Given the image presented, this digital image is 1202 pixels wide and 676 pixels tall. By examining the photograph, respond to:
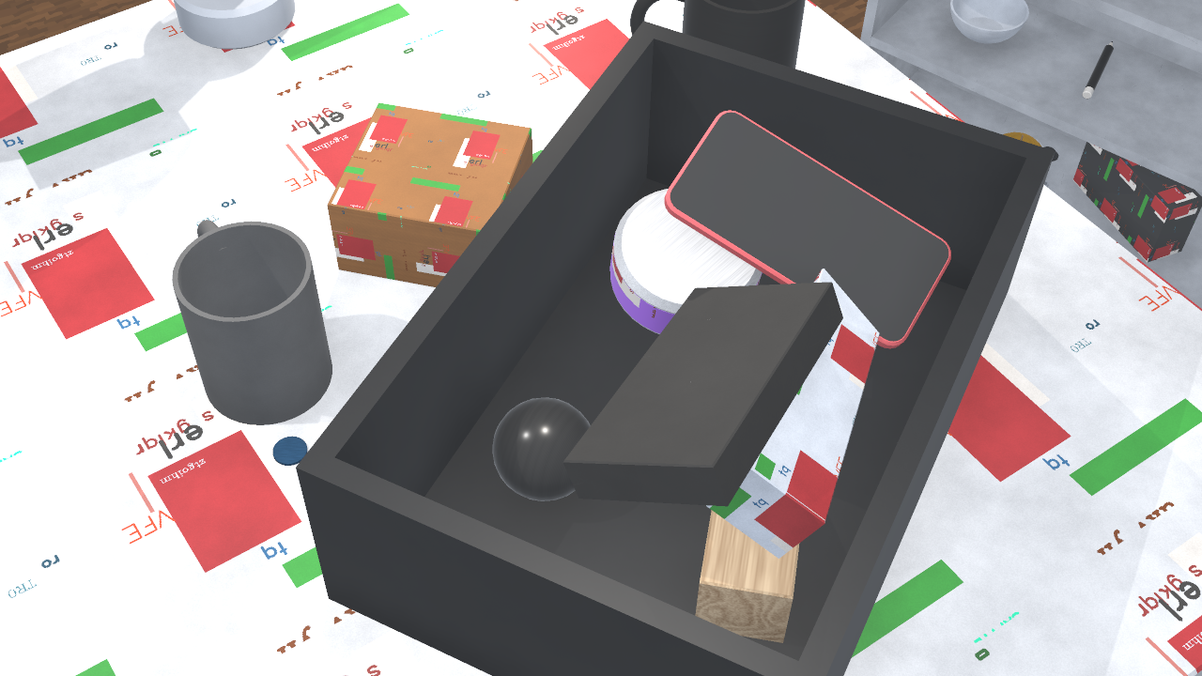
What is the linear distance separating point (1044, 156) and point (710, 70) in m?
0.204

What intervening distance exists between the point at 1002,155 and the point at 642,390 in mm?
274

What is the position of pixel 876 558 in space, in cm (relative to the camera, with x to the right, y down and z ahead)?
(12.4, 9.9, 65.3)

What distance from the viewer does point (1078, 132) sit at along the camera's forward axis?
1822 mm

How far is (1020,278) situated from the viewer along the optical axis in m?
0.930

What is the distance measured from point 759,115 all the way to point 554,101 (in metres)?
0.193

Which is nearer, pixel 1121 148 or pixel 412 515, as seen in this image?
pixel 412 515

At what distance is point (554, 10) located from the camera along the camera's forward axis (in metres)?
1.103

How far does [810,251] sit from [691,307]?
0.262ft

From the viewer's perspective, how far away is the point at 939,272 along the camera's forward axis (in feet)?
2.641

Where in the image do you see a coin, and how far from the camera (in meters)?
[289, 451], 0.831 meters

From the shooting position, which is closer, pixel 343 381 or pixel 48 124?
pixel 343 381

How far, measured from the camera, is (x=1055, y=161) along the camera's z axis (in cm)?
204.4

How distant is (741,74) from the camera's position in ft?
2.886

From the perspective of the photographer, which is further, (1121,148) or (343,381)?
(1121,148)

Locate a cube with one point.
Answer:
[745, 584]

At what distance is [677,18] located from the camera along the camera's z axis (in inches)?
43.28

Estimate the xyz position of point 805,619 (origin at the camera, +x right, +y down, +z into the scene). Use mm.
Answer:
(107, 148, 765)

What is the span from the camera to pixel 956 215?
87.9 centimetres
